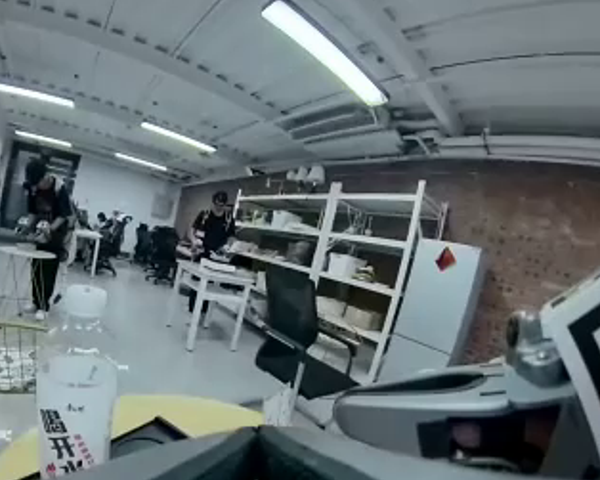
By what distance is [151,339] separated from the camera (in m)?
2.472

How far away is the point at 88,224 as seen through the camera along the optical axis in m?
4.694

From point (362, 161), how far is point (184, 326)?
121.04 inches

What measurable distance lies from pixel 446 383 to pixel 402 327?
243.3cm

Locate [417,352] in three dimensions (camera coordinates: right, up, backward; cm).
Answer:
(100.2, -90.4, -225.0)

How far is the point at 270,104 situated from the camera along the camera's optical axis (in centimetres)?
358.0

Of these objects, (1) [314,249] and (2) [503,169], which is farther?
(1) [314,249]

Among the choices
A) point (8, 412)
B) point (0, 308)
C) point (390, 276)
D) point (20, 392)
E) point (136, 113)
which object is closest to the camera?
point (20, 392)

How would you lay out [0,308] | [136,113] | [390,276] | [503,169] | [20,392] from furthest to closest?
[136,113] → [390,276] → [503,169] → [0,308] → [20,392]

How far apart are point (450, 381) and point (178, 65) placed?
358.2 centimetres

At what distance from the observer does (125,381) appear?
160.2cm

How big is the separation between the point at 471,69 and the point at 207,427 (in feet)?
9.652

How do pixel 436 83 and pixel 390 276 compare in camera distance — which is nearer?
pixel 436 83

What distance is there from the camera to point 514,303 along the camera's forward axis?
2340mm

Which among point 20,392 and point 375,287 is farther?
point 375,287

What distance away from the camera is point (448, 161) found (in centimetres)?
309.8

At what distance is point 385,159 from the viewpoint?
11.707ft

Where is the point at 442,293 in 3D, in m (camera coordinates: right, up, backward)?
(1.161, -0.403, -2.253)

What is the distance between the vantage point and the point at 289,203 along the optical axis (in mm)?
4055

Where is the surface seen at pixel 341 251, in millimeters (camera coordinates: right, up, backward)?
(522, -140, -3687)

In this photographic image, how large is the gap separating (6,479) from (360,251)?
3647 millimetres

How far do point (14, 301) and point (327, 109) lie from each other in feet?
13.417

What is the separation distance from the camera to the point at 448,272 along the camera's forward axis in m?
2.264
